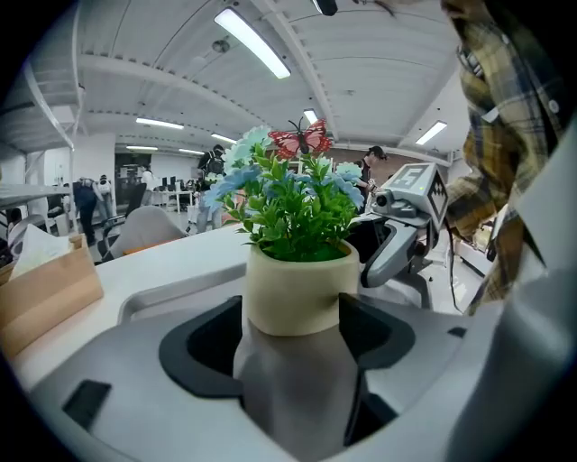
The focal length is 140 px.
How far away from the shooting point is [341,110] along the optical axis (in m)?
2.332

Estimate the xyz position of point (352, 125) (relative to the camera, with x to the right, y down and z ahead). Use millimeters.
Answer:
(1657, -2768, 2876)

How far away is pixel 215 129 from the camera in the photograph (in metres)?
3.235

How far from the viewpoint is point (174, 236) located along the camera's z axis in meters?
0.734

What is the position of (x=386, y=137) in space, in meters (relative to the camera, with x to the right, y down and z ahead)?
(2.828, -2.743, 3.040)

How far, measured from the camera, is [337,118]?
268.1 cm

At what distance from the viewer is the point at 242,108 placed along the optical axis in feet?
7.975

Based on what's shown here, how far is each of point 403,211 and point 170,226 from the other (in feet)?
3.618

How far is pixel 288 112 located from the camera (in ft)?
8.625

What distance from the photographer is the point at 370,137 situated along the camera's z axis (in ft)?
10.781

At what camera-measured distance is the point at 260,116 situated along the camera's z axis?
2.822 meters

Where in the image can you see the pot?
[293,293]

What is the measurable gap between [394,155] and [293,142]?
17.109 ft

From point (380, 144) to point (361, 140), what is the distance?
646 mm
